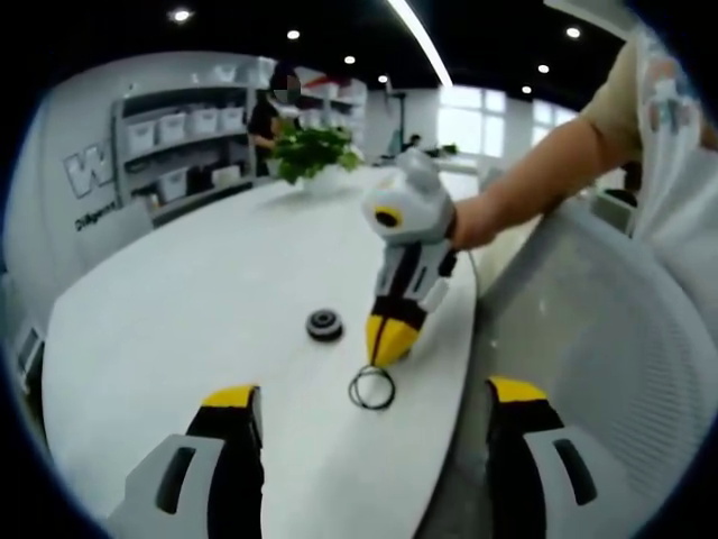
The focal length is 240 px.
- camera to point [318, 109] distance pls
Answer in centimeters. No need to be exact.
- About 285cm.
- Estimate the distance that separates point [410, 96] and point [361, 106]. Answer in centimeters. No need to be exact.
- About 122cm.
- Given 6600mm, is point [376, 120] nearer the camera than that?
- Yes.
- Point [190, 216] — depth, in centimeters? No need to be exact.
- About 82cm.
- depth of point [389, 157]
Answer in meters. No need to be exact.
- About 1.94m.
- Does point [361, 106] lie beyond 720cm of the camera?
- No.
